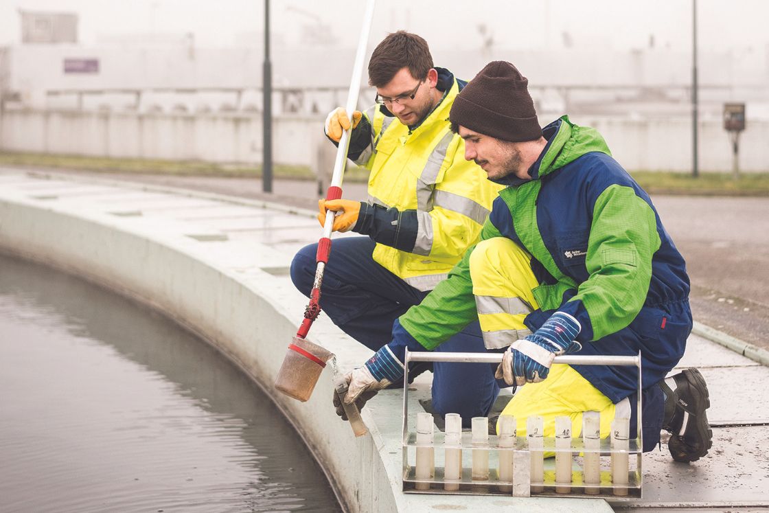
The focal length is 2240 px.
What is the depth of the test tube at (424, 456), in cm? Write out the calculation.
Edges: (425, 412), (424, 490)
True size ≈ 23.0 cm
Apparent size = sqrt((425 - 424)^2 + (490 - 412)^2) = 78 px
Distance = focal length * true size / apparent size = 2240 * 23.0 / 78 = 660.5 cm
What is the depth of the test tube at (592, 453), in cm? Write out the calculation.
Edges: (590, 411), (592, 495)
True size ≈ 24.3 cm
Apparent size = sqrt((592 - 590)^2 + (495 - 411)^2) = 84 px
Distance = focal length * true size / apparent size = 2240 * 24.3 / 84 = 648.0 cm
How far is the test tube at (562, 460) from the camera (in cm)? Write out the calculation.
Edges: (563, 416), (563, 494)
True size ≈ 22.6 cm
Apparent size = 494 - 416 = 78 px
Distance = focal length * true size / apparent size = 2240 * 22.6 / 78 = 649.0 cm
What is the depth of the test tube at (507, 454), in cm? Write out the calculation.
Edges: (506, 415), (506, 483)
True size ≈ 19.8 cm
Apparent size = 483 - 415 = 68 px
Distance = focal length * true size / apparent size = 2240 * 19.8 / 68 = 652.2 cm
